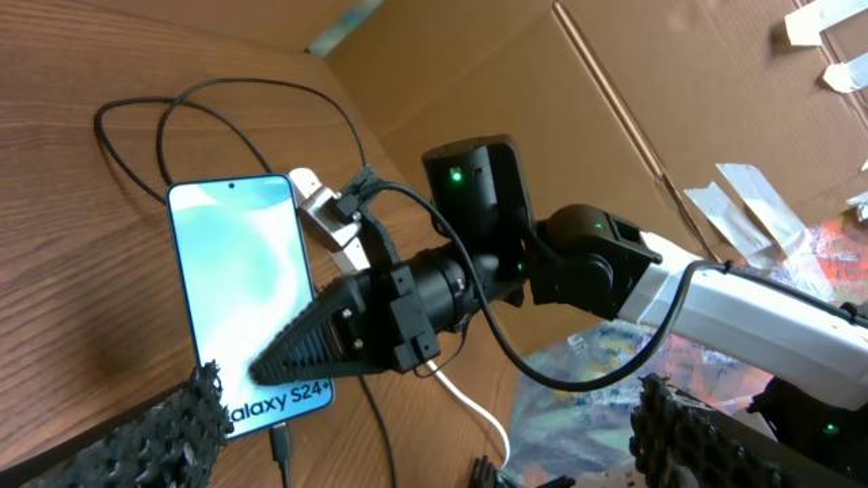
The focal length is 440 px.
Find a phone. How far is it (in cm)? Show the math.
Pixel: (233, 217)
Endpoints: (226, 179), (275, 422)
Apparent size = √((275 − 226)² + (422 − 179)²) = 248 px
Actual size ≈ 15.4 cm
Distance = focal length × actual size ÷ apparent size = 440 × 15.4 ÷ 248 = 27.3 cm
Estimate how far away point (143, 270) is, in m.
0.38
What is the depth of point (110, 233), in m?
0.37
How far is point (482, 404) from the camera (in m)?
0.74
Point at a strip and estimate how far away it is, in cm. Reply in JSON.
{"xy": [727, 217], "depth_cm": 82.0}
